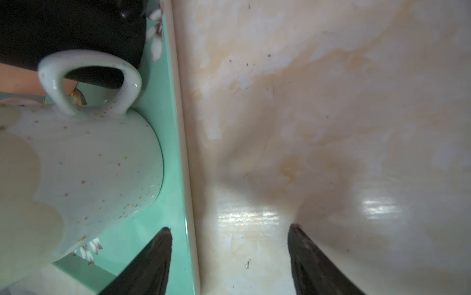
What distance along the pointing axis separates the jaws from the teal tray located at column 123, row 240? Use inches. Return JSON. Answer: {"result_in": 2.2}
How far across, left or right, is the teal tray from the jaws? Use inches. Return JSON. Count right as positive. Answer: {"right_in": -4.7}
